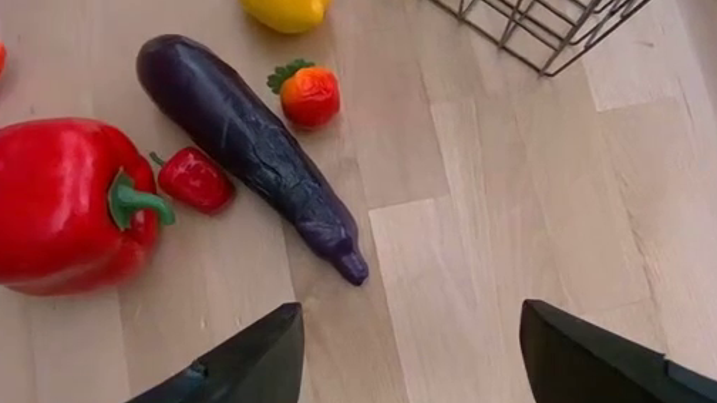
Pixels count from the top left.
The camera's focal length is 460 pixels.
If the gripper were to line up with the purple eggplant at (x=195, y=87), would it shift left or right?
left

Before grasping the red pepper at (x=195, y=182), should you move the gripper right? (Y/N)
N

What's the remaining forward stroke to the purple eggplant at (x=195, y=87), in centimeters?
14.4

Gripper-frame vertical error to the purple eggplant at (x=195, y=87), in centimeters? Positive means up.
4.8

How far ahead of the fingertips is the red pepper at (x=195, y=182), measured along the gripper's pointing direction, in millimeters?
141

